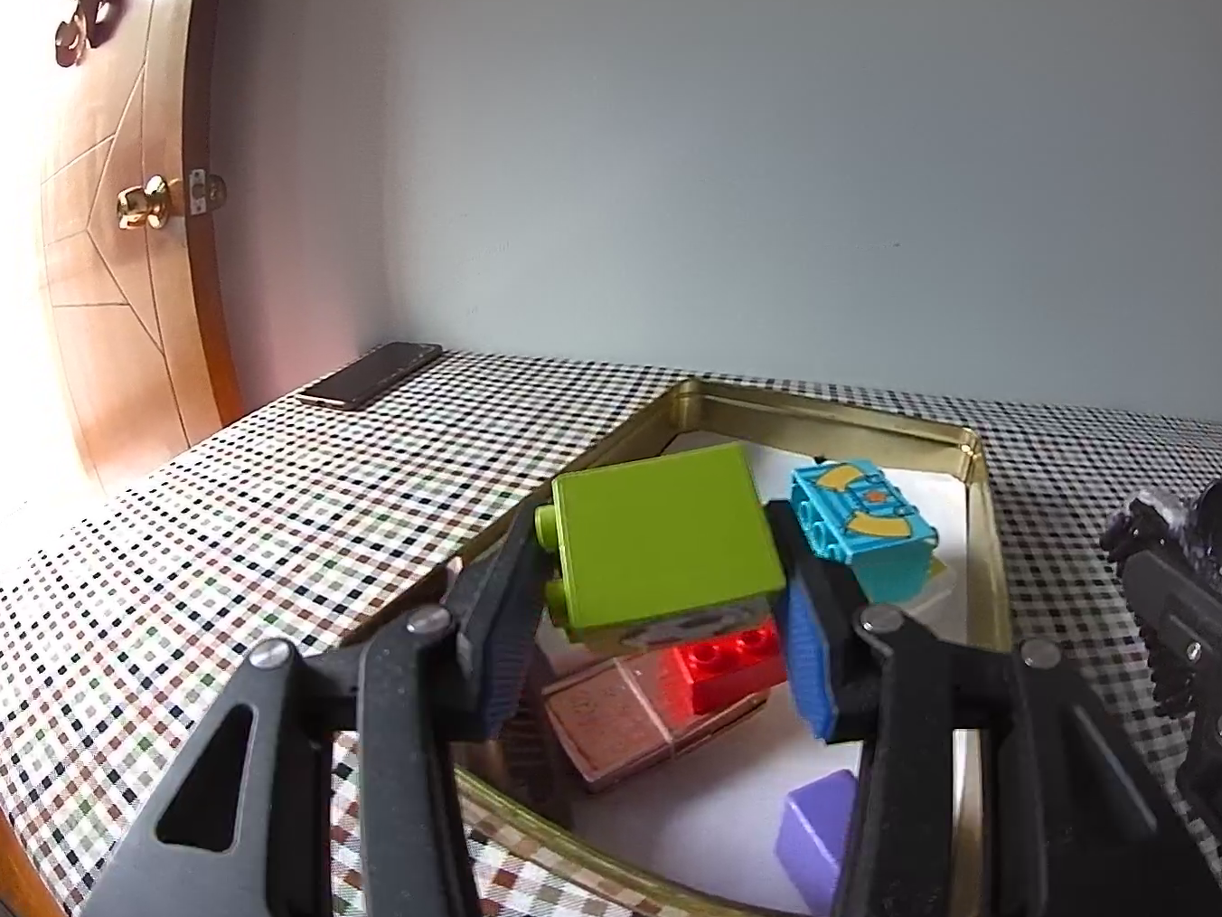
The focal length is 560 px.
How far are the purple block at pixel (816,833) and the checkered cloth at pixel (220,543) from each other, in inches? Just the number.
12.5
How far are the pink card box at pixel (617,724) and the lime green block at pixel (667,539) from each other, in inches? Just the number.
3.4
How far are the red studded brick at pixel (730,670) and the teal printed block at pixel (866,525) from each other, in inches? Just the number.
2.8
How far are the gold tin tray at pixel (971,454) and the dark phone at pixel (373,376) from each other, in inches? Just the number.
18.8
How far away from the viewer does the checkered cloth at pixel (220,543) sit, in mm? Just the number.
232
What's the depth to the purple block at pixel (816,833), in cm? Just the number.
9.2
